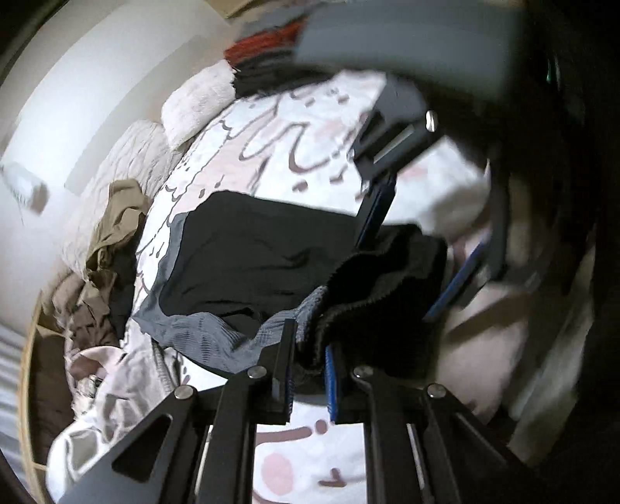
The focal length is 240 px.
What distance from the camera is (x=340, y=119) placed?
0.32 meters

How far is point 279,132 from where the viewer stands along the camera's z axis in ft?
1.29

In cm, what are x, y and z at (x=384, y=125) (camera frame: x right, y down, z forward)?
(4.7, -8.7, 12.4)

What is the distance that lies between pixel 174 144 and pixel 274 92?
40.7cm

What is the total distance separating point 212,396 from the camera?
6.9cm

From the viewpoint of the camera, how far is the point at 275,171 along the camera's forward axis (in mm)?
343

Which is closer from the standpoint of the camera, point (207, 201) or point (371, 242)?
point (371, 242)

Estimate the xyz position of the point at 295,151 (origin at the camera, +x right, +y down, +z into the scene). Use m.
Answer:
(-0.019, -0.174, 0.337)

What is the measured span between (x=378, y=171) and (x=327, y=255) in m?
0.10

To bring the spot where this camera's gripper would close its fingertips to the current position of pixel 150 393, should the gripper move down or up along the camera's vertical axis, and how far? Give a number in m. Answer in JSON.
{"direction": "down", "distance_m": 0.145}

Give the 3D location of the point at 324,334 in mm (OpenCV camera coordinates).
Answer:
(8, 33, 110)

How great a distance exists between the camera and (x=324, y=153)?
0.991 ft

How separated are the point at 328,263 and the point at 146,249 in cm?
55.6

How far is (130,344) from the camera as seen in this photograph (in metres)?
0.42

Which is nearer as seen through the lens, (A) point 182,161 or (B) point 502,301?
(B) point 502,301

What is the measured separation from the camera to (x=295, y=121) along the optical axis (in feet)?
1.25

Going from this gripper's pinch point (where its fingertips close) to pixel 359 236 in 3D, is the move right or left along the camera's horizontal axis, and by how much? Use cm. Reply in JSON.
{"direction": "right", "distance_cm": 3.6}

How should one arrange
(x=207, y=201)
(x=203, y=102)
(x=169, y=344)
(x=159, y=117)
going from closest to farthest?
(x=169, y=344)
(x=207, y=201)
(x=203, y=102)
(x=159, y=117)

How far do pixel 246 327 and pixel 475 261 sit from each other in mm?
217

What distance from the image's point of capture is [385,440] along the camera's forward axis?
4.6 centimetres

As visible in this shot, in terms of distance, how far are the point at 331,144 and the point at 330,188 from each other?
0.08m

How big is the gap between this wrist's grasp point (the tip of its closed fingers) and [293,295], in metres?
0.10

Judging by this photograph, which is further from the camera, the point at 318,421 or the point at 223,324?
the point at 223,324

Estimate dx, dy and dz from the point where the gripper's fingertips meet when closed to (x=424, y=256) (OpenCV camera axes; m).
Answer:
(0.080, -0.041, 0.020)

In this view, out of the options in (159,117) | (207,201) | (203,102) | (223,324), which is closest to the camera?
(223,324)

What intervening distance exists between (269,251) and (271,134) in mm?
274

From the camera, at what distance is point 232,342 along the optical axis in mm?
213
